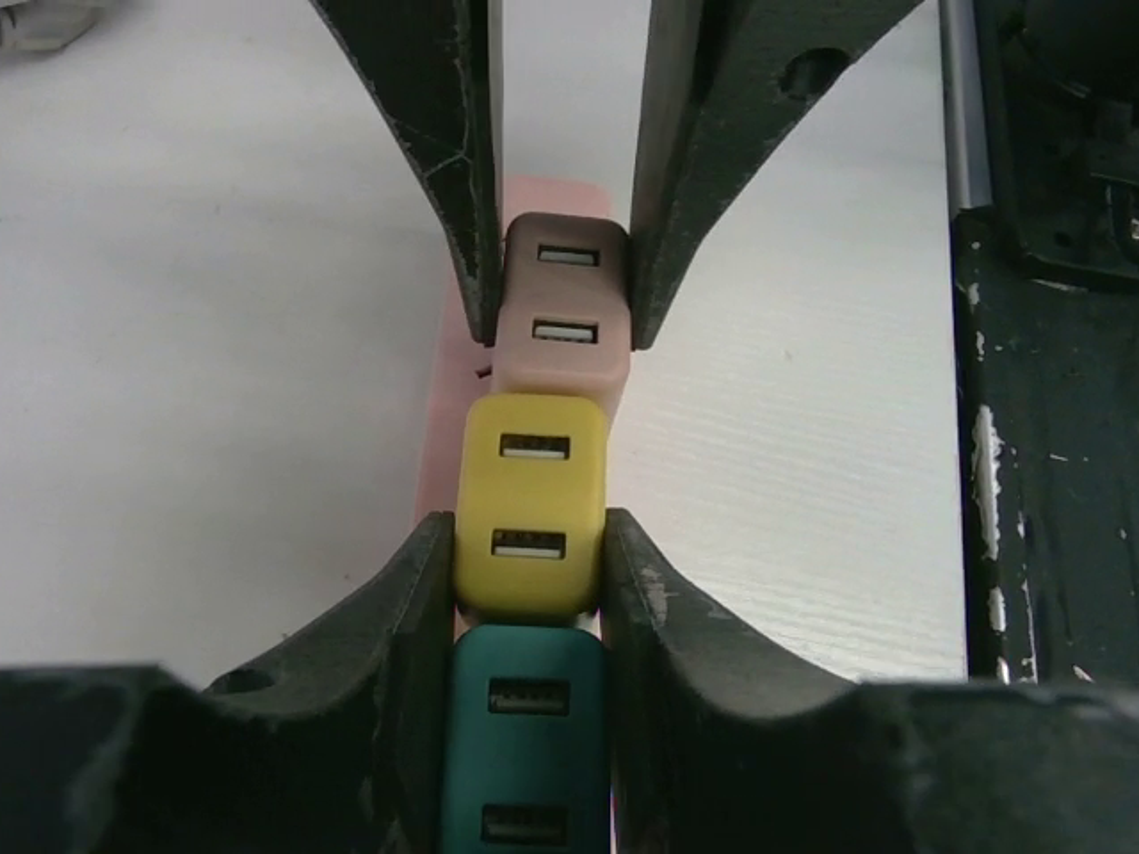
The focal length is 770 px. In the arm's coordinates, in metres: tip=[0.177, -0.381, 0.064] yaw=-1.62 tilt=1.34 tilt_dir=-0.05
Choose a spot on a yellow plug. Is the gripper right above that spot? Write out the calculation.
Yellow plug: pixel (531, 506)
Spot straight below the gripper: (531, 525)
Gap right in the picture ~ 0.000 m
Gap up in the picture ~ -0.004 m
Picture right, in the arm's axes = (cos(yaw), sin(yaw)) = (cos(-1.62), sin(-1.62)) = (-0.049, -0.999)
Picture up, in the arm's axes = (-sin(yaw), cos(yaw)) = (0.999, -0.049)
Move = gap right * picture right + gap up * picture up = 0.000 * (-0.049, -0.999) + (-0.004) * (0.999, -0.049) = (-0.004, 0.000) m
Goal = tip + move = (0.177, -0.381) + (-0.004, 0.000) = (0.173, -0.381) m
Distance to move = sqrt((-0.004)**2 + 0.000**2) = 0.004 m
Lined up (within 0.02 m)? 0.004 < 0.02, so yes
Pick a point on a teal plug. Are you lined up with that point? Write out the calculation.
Teal plug: pixel (525, 748)
Spot straight below the gripper: (531, 525)
Gap right in the picture ~ -0.001 m
Gap up in the picture ~ -0.042 m
Picture right, in the arm's axes = (cos(yaw), sin(yaw)) = (cos(-1.62), sin(-1.62)) = (-0.049, -0.999)
Picture up, in the arm's axes = (-sin(yaw), cos(yaw)) = (0.999, -0.049)
Move = gap right * picture right + gap up * picture up = -0.001 * (-0.049, -0.999) + (-0.042) * (0.999, -0.049) = (-0.042, 0.003) m
Goal = tip + move = (0.177, -0.381) + (-0.042, 0.003) = (0.135, -0.378) m
Distance to move = sqrt((-0.042)**2 + 0.003**2) = 0.042 m
Lined up (within 0.02 m)? 0.042 >= 0.02, so no
